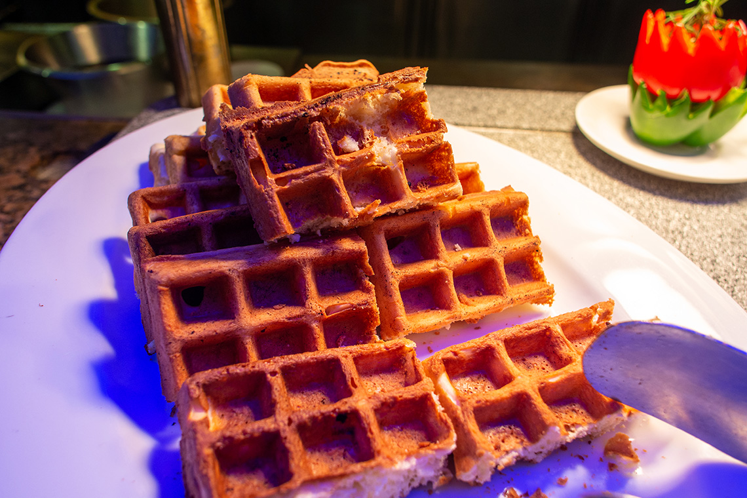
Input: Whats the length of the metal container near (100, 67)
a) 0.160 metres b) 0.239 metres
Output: a) 0.160 metres
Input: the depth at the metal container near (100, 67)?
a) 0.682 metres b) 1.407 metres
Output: a) 0.682 metres
